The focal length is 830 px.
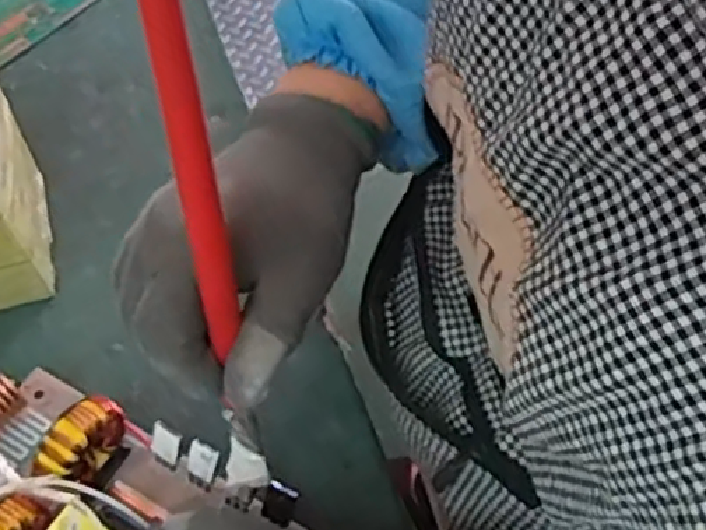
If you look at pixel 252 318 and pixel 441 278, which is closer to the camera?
pixel 252 318

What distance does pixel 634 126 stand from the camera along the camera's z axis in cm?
18.6

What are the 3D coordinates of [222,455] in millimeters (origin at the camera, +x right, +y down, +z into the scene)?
(-68, 99, 439)

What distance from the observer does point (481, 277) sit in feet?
0.93

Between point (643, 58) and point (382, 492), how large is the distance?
0.32 m

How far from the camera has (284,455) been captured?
1.503ft

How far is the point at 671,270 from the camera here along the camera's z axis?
183 millimetres

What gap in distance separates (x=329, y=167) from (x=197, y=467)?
0.19m

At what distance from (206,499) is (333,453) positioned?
0.237 feet

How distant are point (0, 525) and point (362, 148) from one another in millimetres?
249

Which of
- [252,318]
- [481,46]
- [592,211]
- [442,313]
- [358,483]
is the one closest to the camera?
[592,211]

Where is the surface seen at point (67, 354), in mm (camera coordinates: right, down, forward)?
(-172, 54, 506)

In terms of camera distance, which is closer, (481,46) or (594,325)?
(594,325)

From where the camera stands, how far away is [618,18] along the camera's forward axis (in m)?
0.19

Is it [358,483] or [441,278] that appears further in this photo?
[358,483]

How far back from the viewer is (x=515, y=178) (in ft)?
0.76

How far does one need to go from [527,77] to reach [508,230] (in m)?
0.05

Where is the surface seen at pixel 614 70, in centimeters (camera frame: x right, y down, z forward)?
(6.2, -4.6, 19.2)

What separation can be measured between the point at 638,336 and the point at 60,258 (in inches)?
17.14

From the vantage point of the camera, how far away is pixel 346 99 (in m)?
0.36

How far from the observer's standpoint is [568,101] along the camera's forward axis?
20.3 centimetres

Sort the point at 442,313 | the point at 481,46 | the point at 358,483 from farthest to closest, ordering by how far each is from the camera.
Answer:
the point at 358,483 > the point at 442,313 > the point at 481,46

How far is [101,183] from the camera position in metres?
0.57
